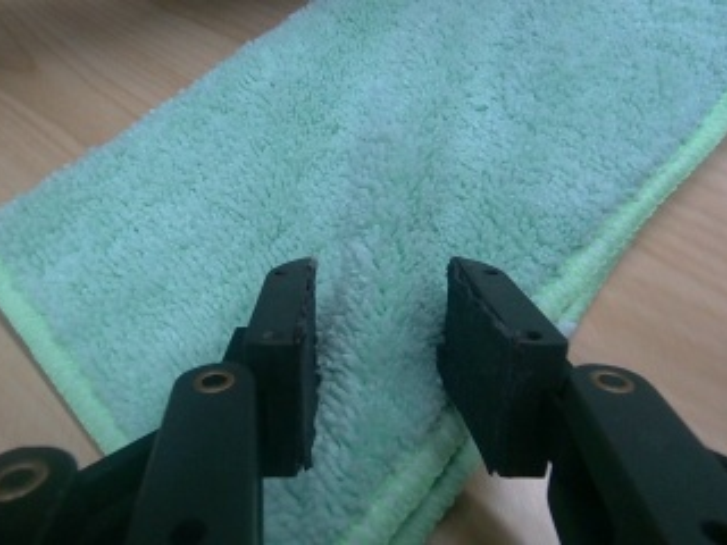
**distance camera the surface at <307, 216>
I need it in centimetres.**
11.8 cm

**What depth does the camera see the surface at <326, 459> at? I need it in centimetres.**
8.3 cm

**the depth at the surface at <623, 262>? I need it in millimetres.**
116 mm

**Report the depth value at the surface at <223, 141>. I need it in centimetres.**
14.3 cm

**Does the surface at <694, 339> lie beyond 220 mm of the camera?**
no

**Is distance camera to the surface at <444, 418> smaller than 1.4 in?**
no

